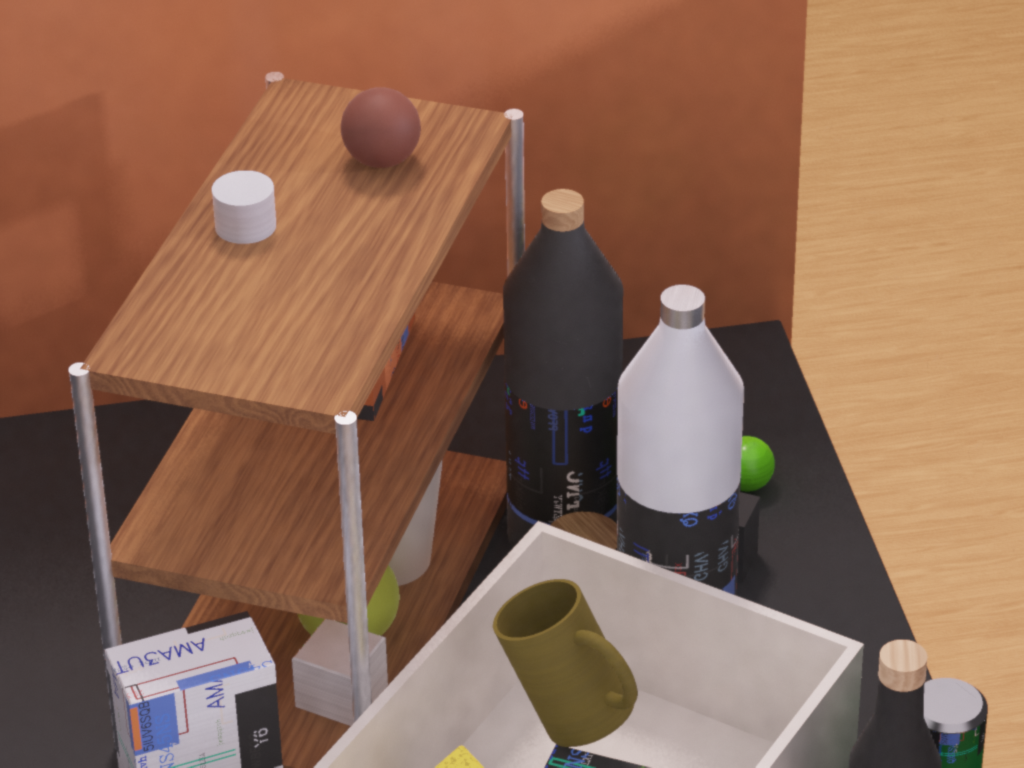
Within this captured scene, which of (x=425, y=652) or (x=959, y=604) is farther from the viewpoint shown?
(x=959, y=604)

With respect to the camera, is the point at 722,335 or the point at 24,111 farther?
the point at 722,335

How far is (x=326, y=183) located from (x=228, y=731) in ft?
1.308

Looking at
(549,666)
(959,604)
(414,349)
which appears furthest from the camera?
(959,604)

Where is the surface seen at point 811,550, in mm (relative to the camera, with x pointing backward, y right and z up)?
(-2541, 229, -128)

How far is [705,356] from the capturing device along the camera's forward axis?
228.7 cm

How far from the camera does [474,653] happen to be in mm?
2342

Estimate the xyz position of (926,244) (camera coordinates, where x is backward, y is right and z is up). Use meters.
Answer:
(-4.390, 0.549, 0.185)

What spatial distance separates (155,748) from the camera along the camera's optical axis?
7.189ft

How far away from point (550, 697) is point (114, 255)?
1.925 feet

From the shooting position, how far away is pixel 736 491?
7.741ft

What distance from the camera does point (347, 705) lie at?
2360 mm

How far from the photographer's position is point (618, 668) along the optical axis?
2212mm

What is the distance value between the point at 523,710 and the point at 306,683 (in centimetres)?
16.0

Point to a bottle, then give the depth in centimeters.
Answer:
(681, 448), 230.2 centimeters

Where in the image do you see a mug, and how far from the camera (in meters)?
(565,663), 2.232 meters

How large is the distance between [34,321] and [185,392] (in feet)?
1.670

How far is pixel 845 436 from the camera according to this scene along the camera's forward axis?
4.073 metres

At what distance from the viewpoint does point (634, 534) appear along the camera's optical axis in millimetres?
2369
